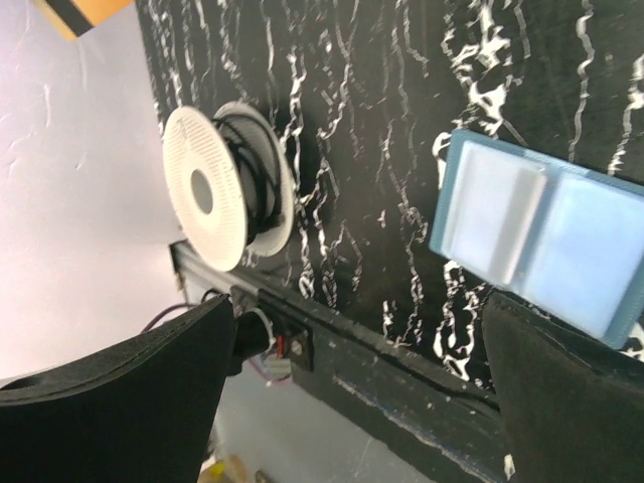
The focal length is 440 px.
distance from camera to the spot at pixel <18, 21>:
62.8 cm.
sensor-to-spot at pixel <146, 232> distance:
81.6 cm.
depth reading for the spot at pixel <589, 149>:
25.2 cm.
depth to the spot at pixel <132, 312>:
84.3 cm.
